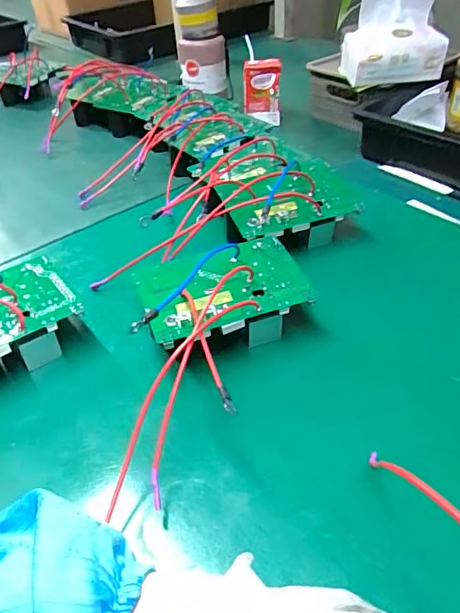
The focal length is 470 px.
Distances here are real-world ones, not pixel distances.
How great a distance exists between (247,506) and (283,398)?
0.352ft

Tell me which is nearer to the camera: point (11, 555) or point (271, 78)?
point (11, 555)

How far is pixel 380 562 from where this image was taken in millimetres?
325

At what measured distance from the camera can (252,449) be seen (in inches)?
15.48

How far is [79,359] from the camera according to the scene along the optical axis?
0.474 m

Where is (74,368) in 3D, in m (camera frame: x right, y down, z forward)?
(-0.153, 0.061, 0.467)

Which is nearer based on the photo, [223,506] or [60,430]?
[223,506]

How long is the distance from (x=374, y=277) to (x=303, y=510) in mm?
304

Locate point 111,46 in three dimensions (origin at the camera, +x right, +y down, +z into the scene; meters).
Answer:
(-0.371, -0.813, 1.473)

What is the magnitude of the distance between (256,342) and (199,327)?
105mm

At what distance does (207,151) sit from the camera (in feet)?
2.425

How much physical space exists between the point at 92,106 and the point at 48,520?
840 millimetres

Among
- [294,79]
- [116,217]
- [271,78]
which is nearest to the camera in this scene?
[116,217]

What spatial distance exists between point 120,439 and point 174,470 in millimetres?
57

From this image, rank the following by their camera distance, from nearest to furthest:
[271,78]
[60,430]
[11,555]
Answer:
[11,555]
[60,430]
[271,78]

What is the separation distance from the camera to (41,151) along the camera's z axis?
883 millimetres

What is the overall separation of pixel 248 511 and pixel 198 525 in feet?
0.125

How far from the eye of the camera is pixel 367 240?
2.008 ft

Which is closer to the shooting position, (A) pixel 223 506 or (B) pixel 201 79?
(A) pixel 223 506

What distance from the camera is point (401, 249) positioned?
59.8cm

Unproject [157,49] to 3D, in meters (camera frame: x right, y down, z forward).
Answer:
(-0.211, -0.749, 1.379)

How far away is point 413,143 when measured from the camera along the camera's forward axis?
712mm

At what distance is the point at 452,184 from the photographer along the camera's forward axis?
0.703m
